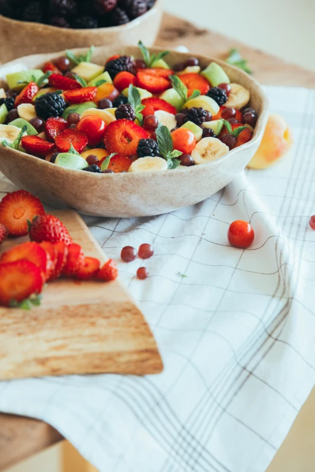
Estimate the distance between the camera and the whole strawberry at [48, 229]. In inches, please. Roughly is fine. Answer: roughly 24 inches
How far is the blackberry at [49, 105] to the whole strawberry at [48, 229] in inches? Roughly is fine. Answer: roughly 6 inches
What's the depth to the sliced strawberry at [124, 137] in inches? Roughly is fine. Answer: roughly 26 inches
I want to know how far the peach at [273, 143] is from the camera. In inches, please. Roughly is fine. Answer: roughly 30 inches
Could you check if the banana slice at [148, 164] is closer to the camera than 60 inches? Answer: yep
